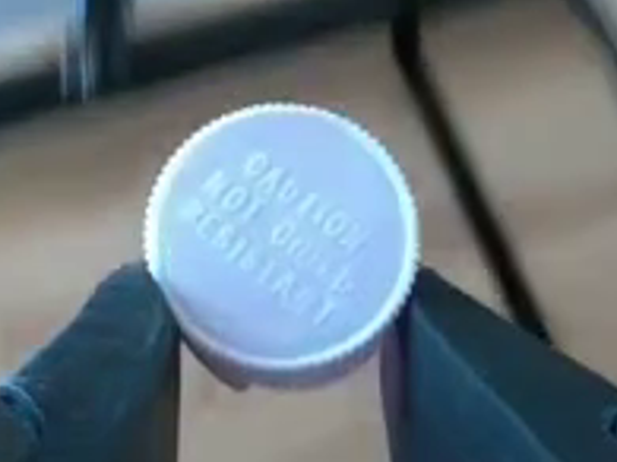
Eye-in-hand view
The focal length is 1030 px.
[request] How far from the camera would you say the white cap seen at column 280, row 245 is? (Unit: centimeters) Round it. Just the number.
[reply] 10
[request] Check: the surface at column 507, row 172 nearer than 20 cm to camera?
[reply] No.
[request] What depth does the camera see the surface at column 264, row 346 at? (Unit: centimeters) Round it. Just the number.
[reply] 10
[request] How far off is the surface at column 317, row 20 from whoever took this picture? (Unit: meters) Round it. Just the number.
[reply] 0.39
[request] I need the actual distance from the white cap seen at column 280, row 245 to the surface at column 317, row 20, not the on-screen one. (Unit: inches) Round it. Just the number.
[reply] 12
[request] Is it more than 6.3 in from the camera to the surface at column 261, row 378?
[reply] No.
